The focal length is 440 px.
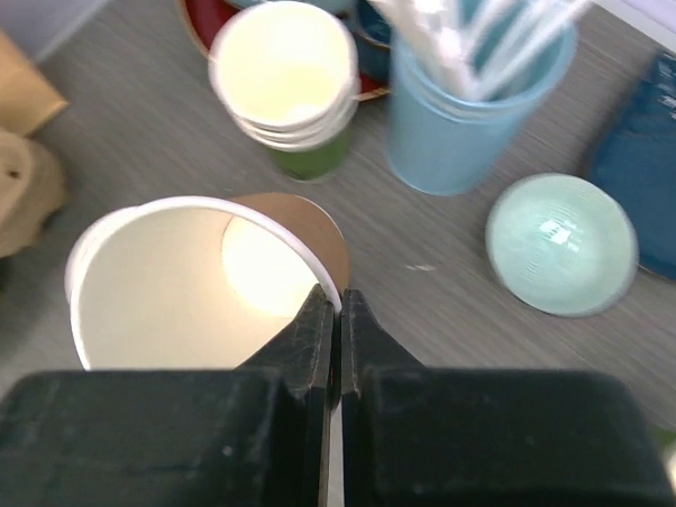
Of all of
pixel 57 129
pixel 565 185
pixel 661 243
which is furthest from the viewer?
pixel 57 129

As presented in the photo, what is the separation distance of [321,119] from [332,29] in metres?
0.06

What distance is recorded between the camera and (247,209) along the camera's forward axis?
4.63 inches

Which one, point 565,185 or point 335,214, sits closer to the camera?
point 565,185

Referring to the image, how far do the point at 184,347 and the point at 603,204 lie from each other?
12.69 inches

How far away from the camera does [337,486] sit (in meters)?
0.35

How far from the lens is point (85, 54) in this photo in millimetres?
446

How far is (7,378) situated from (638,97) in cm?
60.6

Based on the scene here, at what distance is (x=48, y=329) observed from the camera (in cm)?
39.2

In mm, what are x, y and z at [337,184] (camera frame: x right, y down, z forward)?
(0, -64, 405)

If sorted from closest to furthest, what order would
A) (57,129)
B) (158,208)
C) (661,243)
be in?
1. (158,208)
2. (661,243)
3. (57,129)

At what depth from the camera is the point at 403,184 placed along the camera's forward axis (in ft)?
1.32

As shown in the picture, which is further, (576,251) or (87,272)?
(576,251)

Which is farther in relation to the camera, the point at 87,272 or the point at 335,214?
the point at 335,214

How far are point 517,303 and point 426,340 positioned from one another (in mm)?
85

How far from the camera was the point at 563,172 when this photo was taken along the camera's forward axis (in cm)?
39.7

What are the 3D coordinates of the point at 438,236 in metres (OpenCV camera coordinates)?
(0.090, -0.016, 0.391)

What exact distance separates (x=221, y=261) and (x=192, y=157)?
254mm

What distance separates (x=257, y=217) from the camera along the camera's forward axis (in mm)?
117

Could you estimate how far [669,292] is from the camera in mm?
371

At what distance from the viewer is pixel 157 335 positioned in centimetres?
16.4

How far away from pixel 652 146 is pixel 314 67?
310 millimetres

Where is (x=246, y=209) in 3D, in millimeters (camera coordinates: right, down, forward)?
(-24, -12, 118)
